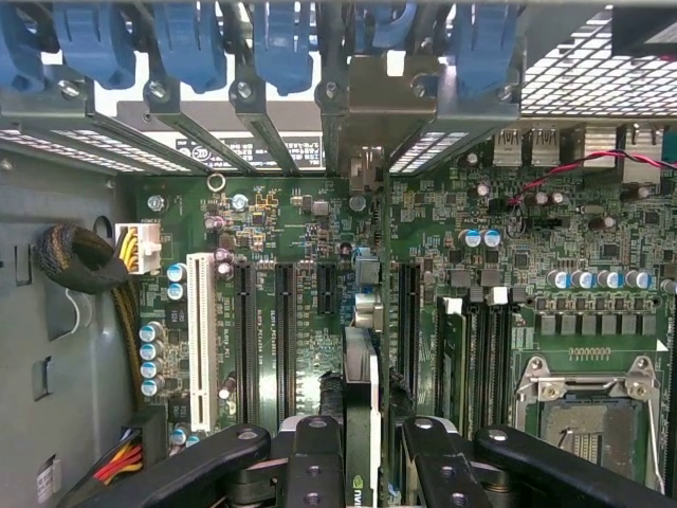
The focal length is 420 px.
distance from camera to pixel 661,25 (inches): 2.7
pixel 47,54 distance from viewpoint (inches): 3.7
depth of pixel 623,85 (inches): 5.3
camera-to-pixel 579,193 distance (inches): 8.2
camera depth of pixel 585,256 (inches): 8.3
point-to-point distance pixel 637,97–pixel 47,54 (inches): 7.2
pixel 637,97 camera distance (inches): 5.8
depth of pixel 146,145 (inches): 5.4
